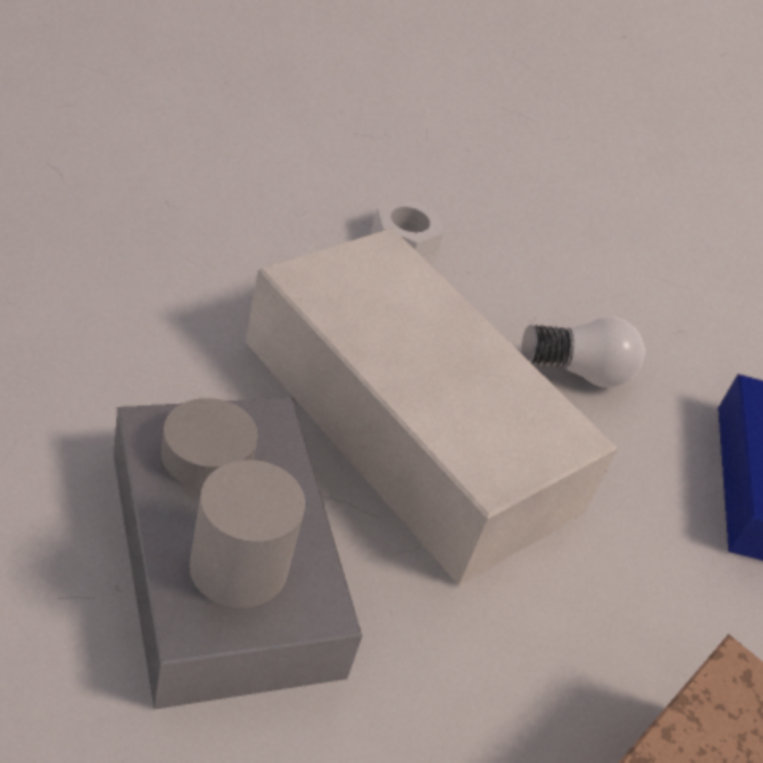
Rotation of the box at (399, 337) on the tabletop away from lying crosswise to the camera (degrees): 52
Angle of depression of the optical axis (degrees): 44
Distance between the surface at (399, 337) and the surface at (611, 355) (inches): 3
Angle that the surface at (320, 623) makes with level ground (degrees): 0
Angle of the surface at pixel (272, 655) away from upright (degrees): 2
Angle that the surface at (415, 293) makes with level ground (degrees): 0
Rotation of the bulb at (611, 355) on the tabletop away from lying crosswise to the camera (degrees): 5
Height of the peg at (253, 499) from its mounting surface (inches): 1
